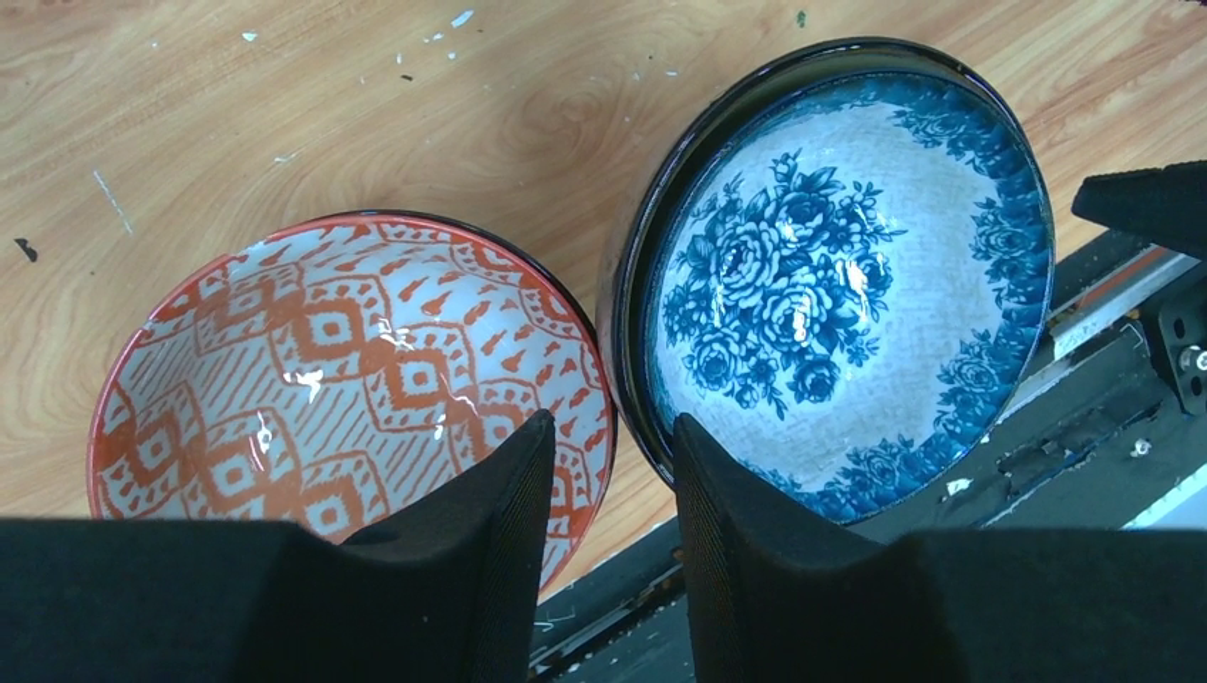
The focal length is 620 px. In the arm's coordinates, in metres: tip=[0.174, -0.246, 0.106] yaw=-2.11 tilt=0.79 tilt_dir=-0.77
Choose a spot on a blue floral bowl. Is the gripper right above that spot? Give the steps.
Blue floral bowl: pixel (827, 292)
Where the gripper would land: (597, 409)
Gap right in the picture ~ 0.081 m
Gap up in the picture ~ 0.032 m
Picture right, in the arm's axes = (cos(yaw), sin(yaw)) = (cos(-2.11), sin(-2.11)) = (-0.513, -0.858)
Picture up, in the arm's axes = (-sin(yaw), cos(yaw)) = (0.858, -0.513)
Move = gap right * picture right + gap up * picture up = 0.081 * (-0.513, -0.858) + 0.032 * (0.858, -0.513) = (-0.014, -0.086) m
Goal = tip + move = (0.174, -0.246) + (-0.014, -0.086) = (0.160, -0.332) m
Length of the move = sqrt((-0.014)**2 + (-0.086)**2) = 0.087 m
Lined up (within 0.02 m)? 0.087 >= 0.02, so no
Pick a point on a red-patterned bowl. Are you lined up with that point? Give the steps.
Red-patterned bowl: pixel (349, 356)
Where the gripper would land: (597, 409)
Gap right in the picture ~ -0.069 m
Gap up in the picture ~ 0.011 m
Picture right, in the arm's axes = (cos(yaw), sin(yaw)) = (cos(-2.11), sin(-2.11)) = (-0.513, -0.858)
Picture up, in the arm's axes = (-sin(yaw), cos(yaw)) = (0.858, -0.513)
Move = gap right * picture right + gap up * picture up = -0.069 * (-0.513, -0.858) + 0.011 * (0.858, -0.513) = (0.045, 0.054) m
Goal = tip + move = (0.174, -0.246) + (0.045, 0.054) = (0.219, -0.192) m
Length of the move = sqrt(0.045**2 + 0.054**2) = 0.070 m
Lined up (within 0.02 m)? 0.070 >= 0.02, so no
